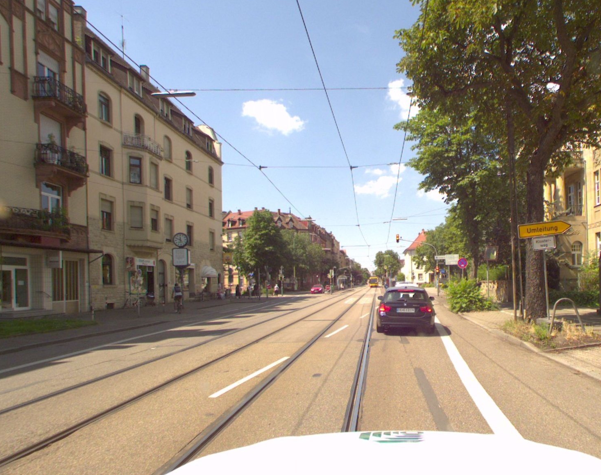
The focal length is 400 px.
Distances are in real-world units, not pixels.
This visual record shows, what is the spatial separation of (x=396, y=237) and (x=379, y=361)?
34.4 m

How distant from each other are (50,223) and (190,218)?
56.3 feet

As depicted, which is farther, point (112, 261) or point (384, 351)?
point (112, 261)

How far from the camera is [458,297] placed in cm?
1996

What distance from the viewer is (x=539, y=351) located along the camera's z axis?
26.0ft

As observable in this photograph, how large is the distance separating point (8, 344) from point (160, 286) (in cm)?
2198

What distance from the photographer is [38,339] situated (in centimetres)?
1472

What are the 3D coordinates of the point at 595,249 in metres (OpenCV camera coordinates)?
(19.48, 0.65, 22.86)

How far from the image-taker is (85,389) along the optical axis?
6825 millimetres

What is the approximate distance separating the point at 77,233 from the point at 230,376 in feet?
75.0

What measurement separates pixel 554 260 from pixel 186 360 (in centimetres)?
2260

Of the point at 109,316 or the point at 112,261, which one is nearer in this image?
the point at 109,316

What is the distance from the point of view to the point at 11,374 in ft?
28.8

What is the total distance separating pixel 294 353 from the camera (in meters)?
8.95

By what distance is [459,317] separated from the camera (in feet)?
57.6

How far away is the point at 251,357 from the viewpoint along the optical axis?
28.2 ft

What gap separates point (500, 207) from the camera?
20510 millimetres

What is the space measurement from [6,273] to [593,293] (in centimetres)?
3079

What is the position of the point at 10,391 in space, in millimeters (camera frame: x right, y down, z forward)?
(-4389, 2434, 7139)

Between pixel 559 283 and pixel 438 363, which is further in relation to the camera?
pixel 559 283

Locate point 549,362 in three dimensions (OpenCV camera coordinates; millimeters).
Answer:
(4961, 2422, 6871)

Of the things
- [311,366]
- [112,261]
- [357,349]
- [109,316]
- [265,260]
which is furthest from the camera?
[265,260]

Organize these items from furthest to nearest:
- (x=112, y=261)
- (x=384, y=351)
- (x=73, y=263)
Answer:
(x=112, y=261) > (x=73, y=263) > (x=384, y=351)
